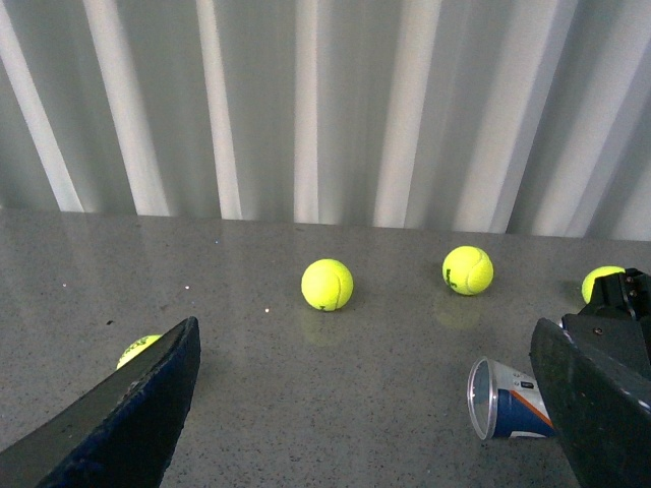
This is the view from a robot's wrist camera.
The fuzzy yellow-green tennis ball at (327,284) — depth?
It's about 51.0cm away.

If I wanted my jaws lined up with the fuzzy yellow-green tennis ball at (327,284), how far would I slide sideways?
Just about 0.6cm left.

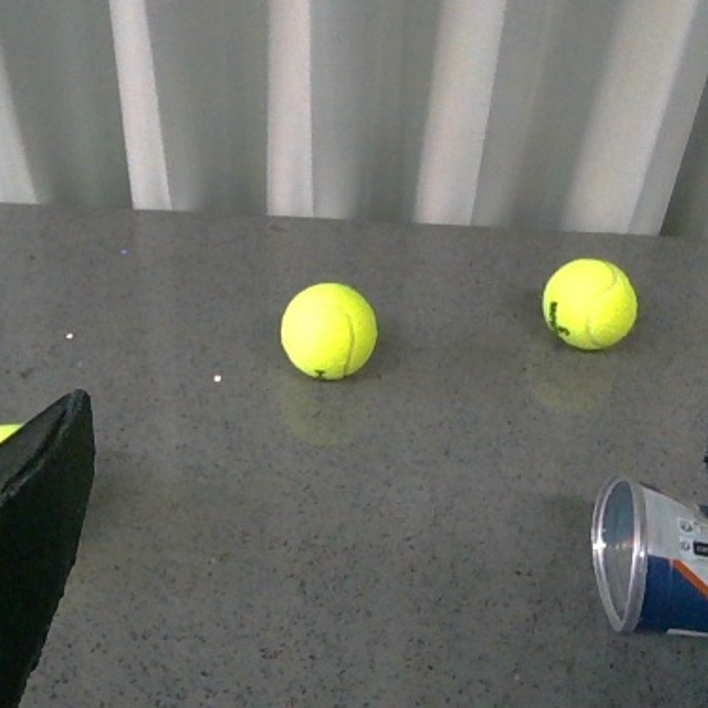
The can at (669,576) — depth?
It's about 34.1cm away.

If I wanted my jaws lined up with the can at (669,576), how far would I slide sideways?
Just about 14.8cm right.

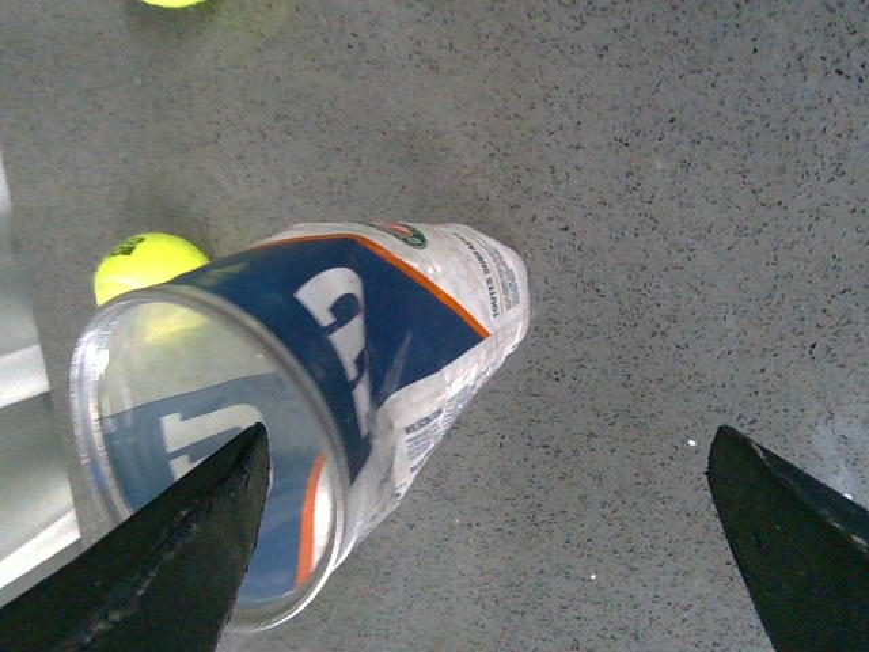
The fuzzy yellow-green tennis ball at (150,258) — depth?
It's about 31.1cm away.

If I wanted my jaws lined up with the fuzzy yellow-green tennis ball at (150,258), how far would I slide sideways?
Just about 17.3cm left.

